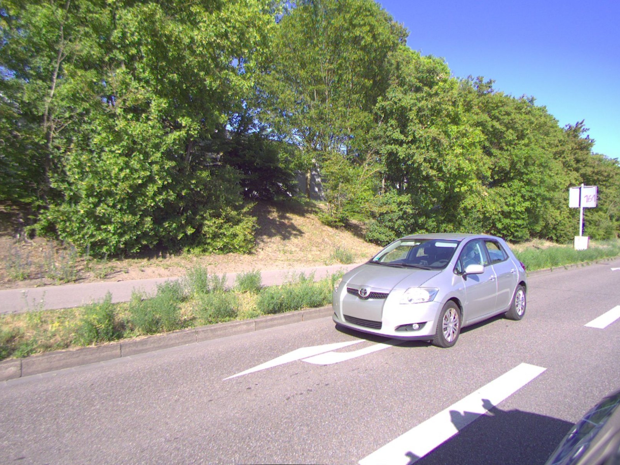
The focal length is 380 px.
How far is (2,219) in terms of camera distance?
9.26 meters

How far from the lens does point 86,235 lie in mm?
8639

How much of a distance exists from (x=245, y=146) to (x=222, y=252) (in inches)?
269

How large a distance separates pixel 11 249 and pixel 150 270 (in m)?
3.08

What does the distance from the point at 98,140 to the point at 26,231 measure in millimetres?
2801

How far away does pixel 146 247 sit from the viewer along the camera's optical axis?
34.2 ft

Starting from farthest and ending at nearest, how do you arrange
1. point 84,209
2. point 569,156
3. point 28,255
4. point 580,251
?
point 569,156
point 580,251
point 84,209
point 28,255

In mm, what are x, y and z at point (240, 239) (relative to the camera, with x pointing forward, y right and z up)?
(11888, -2181, -214)

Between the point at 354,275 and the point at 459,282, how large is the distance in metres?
1.45

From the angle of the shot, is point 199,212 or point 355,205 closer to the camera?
point 199,212

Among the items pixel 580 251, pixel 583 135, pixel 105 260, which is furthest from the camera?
pixel 583 135

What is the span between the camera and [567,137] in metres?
36.7

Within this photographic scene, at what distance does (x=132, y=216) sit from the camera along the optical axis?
902cm

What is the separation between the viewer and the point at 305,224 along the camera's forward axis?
54.1 ft

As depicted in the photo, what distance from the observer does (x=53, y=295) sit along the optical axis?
656 centimetres

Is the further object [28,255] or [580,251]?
[580,251]

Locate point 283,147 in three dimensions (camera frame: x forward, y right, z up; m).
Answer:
(16.64, -1.19, 3.55)

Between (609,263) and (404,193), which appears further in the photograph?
(609,263)

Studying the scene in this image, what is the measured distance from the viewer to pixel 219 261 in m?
10.8

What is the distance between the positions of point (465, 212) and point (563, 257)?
4700 mm

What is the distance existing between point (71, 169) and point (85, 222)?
54.2 inches

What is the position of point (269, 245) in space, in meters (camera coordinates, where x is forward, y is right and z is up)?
(13.47, -1.42, -0.45)

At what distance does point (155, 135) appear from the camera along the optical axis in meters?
9.02
